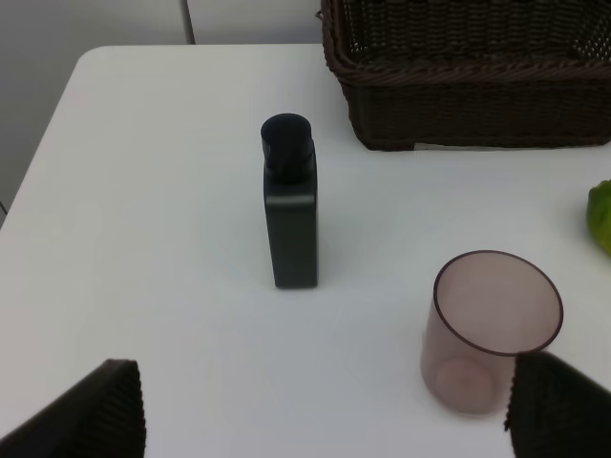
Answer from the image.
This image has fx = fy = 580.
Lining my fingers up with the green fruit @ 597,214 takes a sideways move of 21 centimetres to the right.
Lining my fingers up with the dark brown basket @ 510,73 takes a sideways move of 15 centimetres to the right.
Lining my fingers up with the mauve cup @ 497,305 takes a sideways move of 11 centimetres to the right.
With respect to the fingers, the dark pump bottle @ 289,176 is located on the left.
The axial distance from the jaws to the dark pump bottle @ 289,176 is 23 centimetres.
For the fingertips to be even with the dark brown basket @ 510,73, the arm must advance 35 centimetres.
